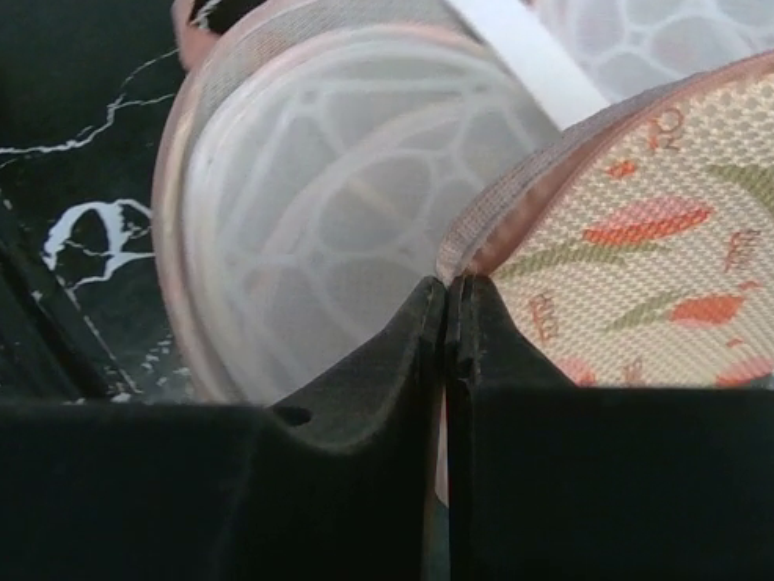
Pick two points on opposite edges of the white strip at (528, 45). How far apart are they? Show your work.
True size ≈ 2.1 cm
Endpoints: (504, 67), (545, 30)
Size in pixels = sqrt((545 - 504)^2 + (67 - 30)^2) = 55 px
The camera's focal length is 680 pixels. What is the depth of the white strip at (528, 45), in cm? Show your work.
Distance = focal length * true size / size in pixels = 680 * 2.1 / 55 = 26.0 cm
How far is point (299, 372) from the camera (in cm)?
23.0
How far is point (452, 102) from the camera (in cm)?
25.0
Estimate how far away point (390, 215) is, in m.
0.243
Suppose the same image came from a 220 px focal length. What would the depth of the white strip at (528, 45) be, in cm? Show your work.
Distance = focal length * true size / size in pixels = 220 * 2.1 / 55 = 8.4 cm
